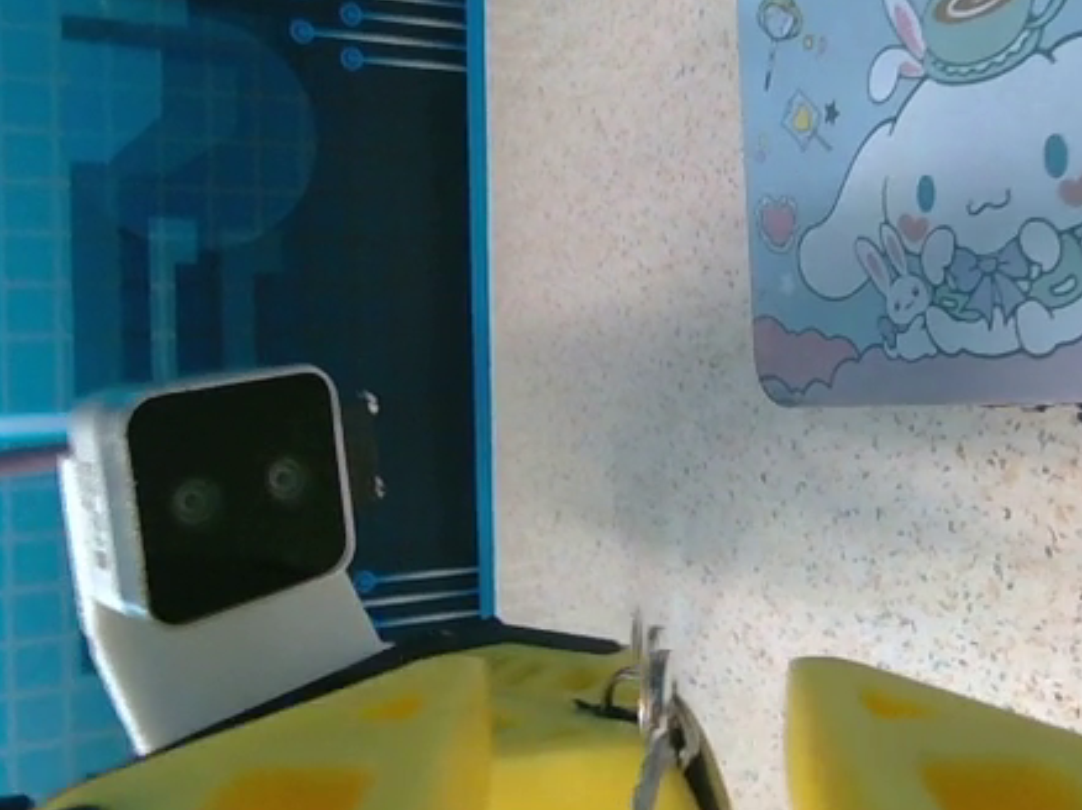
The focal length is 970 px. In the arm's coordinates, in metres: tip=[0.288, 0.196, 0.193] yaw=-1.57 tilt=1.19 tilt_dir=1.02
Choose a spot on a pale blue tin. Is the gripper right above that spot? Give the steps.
Pale blue tin: at (1063, 112)
Where the gripper would land: right of the image
Gap right in the image ≈ -0.040 m
Gap up in the image ≈ 0.081 m
Image right, in the arm's axes = (cos(yaw), sin(yaw)) = (cos(-1.57), sin(-1.57)) = (0.001, -1.000)
Image up, in the arm's axes = (-sin(yaw), cos(yaw)) = (1.000, 0.001)
Move = gap right * image right + gap up * image up = -0.040 * (0.001, -1.000) + 0.081 * (1.000, 0.001) = (0.081, 0.040) m
Goal = tip + move = (0.288, 0.196) + (0.081, 0.040) = (0.369, 0.236) m
Distance to move = sqrt(0.081^2 + 0.040^2) = 0.090 m
Lined up (within 0.02 m)? 0.090 >= 0.02, so no
